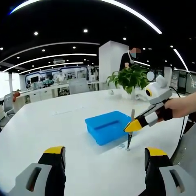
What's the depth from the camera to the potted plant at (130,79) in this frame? about 0.67 m
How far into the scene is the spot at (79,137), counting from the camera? about 0.30 m
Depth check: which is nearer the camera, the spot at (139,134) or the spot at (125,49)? the spot at (139,134)
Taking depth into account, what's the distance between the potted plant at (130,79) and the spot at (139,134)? about 0.49 m
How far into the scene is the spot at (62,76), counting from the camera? about 4.82 m
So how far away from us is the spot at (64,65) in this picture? about 4.76 m
